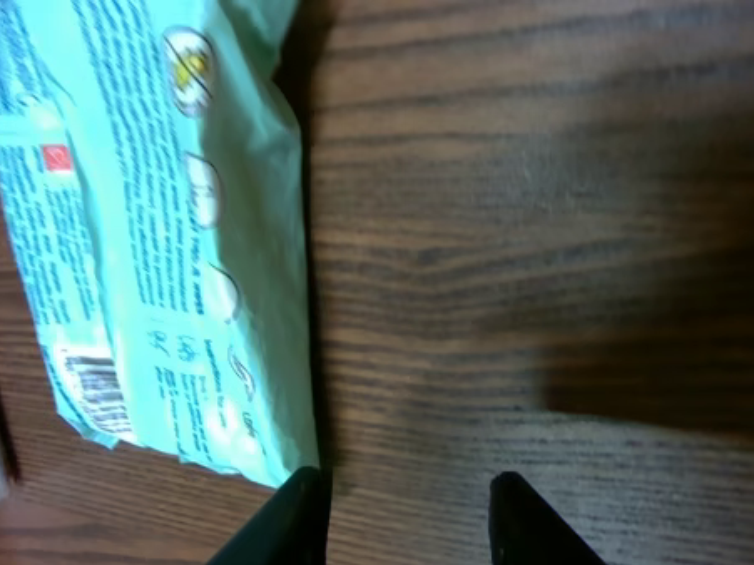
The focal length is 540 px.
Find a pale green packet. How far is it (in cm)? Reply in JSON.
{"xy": [144, 131], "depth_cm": 9.8}
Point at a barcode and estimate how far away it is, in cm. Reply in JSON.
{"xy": [92, 370], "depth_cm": 12.9}
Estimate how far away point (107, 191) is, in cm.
10.7
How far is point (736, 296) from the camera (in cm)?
9.1
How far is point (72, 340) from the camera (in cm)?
12.6
